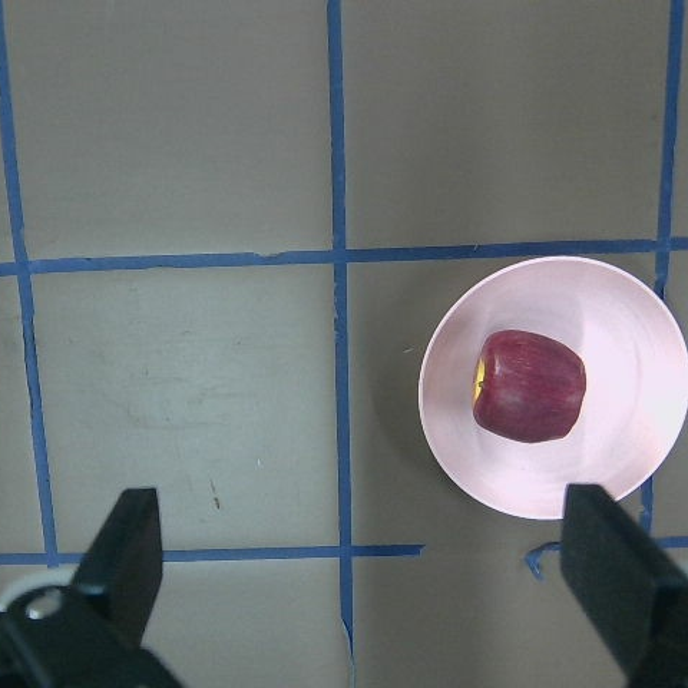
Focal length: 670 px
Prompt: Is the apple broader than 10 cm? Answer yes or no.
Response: no

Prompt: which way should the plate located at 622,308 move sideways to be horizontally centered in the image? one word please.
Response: left

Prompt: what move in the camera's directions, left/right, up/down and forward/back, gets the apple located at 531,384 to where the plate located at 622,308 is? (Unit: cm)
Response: right: 8.6, up: 5.2, forward: 5.5

